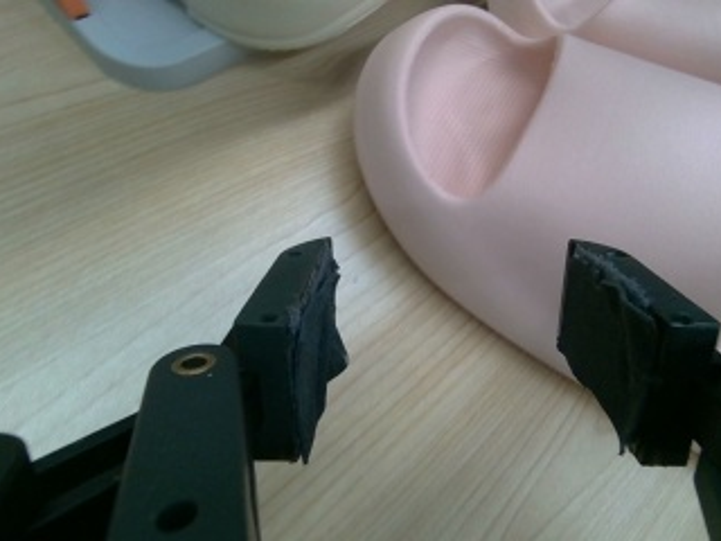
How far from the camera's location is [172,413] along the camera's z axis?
0.205ft

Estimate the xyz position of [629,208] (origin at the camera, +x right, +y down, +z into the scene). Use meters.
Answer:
(0.081, -0.019, 0.141)

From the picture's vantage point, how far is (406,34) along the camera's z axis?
0.172 m

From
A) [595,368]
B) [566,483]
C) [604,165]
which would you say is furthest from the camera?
[566,483]

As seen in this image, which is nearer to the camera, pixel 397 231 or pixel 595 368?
pixel 595 368

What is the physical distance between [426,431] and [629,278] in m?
0.099

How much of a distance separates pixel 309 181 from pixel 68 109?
0.279 feet

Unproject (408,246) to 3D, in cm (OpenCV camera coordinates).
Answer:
(1.8, -0.9, 17.5)

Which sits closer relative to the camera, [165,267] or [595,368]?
[595,368]

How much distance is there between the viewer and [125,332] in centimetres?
15.4

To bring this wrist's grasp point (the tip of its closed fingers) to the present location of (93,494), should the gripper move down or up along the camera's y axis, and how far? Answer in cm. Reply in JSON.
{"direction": "down", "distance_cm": 2.6}

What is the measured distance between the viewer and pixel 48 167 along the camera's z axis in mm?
168

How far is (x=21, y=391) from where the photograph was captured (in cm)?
14.3

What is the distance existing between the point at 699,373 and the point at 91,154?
7.23 inches

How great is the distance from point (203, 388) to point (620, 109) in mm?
149

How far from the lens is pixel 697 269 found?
0.140 metres

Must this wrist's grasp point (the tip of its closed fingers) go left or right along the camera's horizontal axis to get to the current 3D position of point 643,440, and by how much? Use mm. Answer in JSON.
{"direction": "right", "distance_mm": 27}

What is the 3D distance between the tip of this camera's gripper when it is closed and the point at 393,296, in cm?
6.8

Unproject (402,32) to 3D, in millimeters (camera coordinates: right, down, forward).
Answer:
(15, -85, 174)

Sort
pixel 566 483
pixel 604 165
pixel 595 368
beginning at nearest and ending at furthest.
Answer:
pixel 595 368
pixel 604 165
pixel 566 483

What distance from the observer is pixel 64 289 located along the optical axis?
0.155 m

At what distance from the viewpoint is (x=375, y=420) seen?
16.0 cm

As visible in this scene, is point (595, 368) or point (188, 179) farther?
point (188, 179)

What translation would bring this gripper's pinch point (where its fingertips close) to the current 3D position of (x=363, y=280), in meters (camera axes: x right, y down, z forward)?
(-0.018, 0.002, 0.067)

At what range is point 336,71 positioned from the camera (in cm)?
20.9

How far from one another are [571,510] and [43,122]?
223mm

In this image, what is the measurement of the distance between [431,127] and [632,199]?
75 mm
